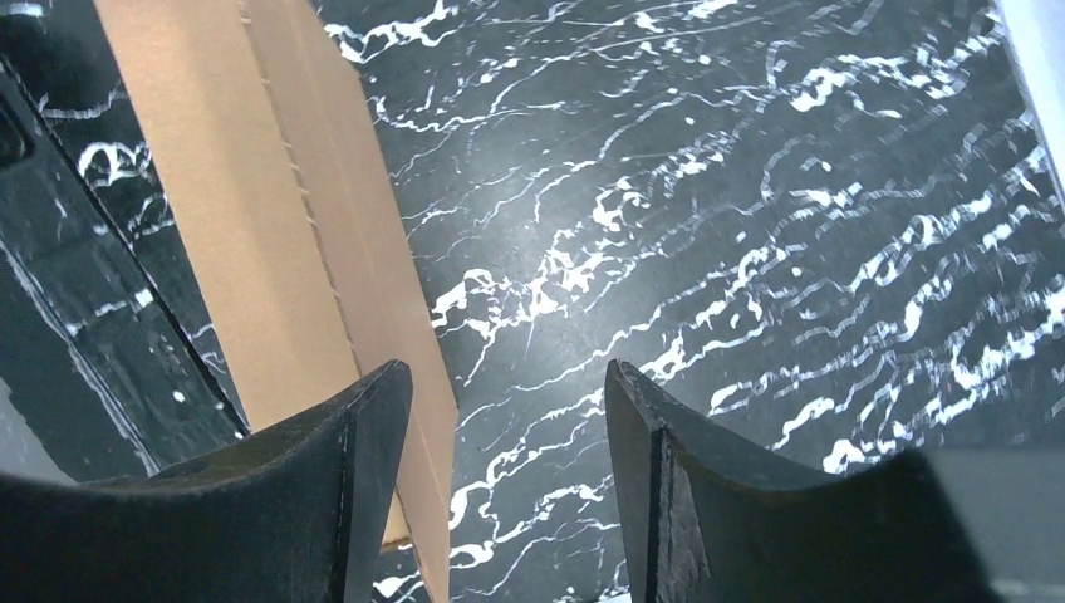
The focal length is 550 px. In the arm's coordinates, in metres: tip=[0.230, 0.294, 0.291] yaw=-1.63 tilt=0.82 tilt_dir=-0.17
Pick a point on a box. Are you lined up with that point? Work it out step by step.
Box: at (286, 304)
Going straight down, the gripper lands at: (475, 310)
Gap right in the image ≈ -0.068 m
Gap up in the image ≈ 0.017 m
Image right, in the arm's axes = (cos(yaw), sin(yaw)) = (cos(-1.63), sin(-1.63)) = (-0.059, -0.998)
Image up, in the arm's axes = (-sin(yaw), cos(yaw)) = (0.998, -0.059)
Move = gap right × image right + gap up × image up = -0.068 × (-0.059, -0.998) + 0.017 × (0.998, -0.059) = (0.021, 0.067) m
New position = tip + move = (0.230, 0.294) + (0.021, 0.067) = (0.251, 0.361) m
Length of the move = √(0.021² + 0.067²) = 0.070 m
Lined up (within 0.02 m)? 0.070 ≥ 0.02, so no
